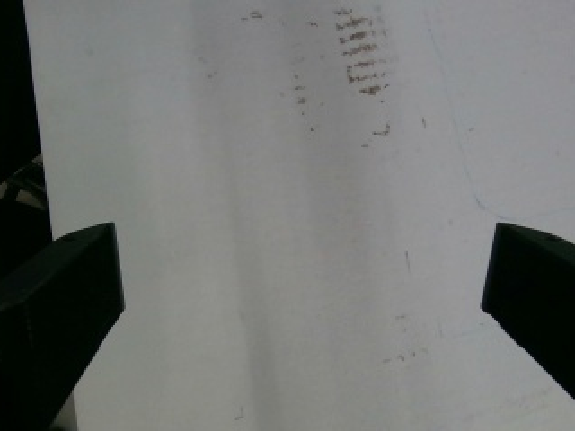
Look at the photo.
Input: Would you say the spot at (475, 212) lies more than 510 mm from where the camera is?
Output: Nope
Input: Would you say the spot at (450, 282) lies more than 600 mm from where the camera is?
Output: Nope
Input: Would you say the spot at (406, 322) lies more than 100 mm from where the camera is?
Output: Yep
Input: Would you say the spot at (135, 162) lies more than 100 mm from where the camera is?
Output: Yep
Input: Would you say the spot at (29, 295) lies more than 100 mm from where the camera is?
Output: Nope
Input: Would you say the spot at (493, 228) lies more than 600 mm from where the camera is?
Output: Nope
